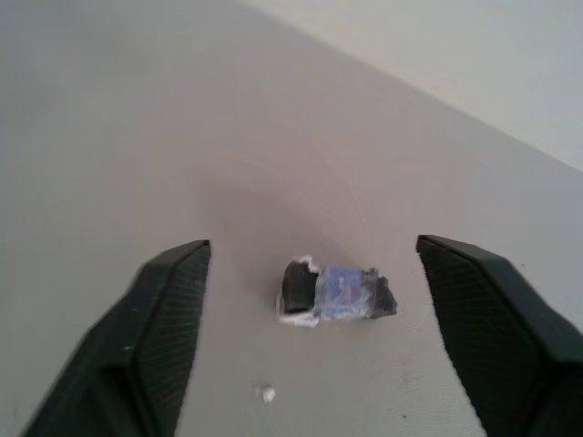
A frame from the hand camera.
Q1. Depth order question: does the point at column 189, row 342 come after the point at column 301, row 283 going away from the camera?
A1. no

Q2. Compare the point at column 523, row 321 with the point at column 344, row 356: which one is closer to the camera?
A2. point at column 523, row 321

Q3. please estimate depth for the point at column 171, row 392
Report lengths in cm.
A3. 6.8

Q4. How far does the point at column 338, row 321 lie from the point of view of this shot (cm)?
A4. 14.2

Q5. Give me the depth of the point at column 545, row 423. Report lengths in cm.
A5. 5.9

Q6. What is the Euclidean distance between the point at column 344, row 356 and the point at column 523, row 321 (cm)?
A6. 8.5

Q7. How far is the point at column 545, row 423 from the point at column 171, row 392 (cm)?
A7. 6.6

